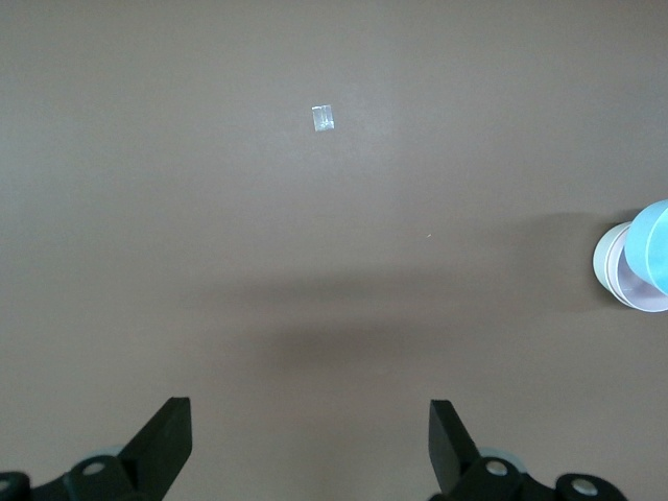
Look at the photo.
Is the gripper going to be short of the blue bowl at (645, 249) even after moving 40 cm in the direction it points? No
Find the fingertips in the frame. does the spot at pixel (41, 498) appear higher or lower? Lower
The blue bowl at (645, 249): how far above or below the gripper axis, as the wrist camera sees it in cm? Up 4.5 cm
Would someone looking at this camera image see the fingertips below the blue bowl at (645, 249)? Yes
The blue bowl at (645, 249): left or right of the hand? Right
